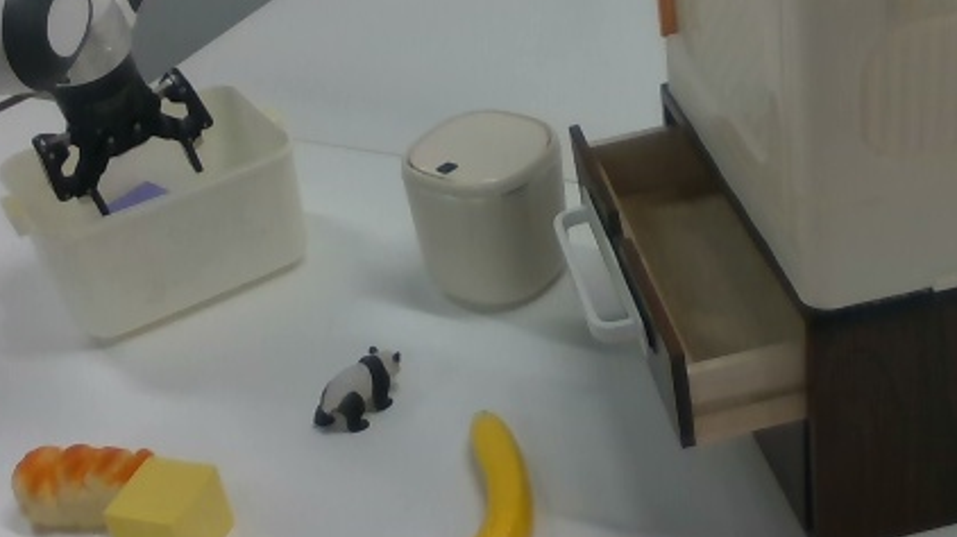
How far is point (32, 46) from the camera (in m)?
0.993
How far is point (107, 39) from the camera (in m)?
1.121
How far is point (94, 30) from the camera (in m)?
1.105
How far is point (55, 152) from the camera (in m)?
1.191
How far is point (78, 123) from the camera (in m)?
1.175
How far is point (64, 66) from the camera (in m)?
1.030
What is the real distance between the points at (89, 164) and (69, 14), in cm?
22.4
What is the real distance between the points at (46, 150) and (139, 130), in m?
0.080
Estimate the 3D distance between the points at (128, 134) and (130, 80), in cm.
7.0
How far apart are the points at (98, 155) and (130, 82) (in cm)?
8.3
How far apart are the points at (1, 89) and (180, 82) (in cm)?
22.5
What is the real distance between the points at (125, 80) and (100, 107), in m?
0.031
